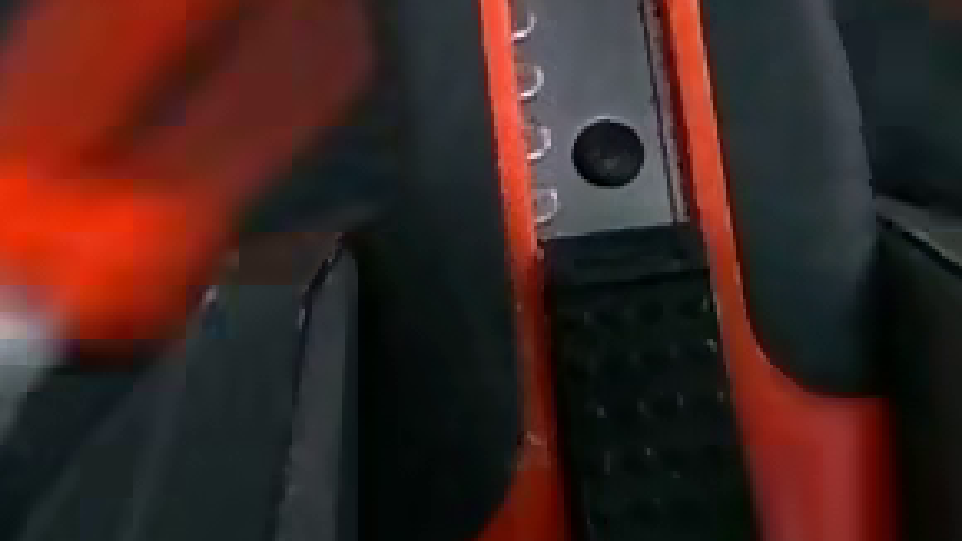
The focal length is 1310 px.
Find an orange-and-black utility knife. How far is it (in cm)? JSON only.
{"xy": [625, 469], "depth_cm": 8.2}
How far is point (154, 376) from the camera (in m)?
0.080
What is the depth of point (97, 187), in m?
0.195
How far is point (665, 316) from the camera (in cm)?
8.6
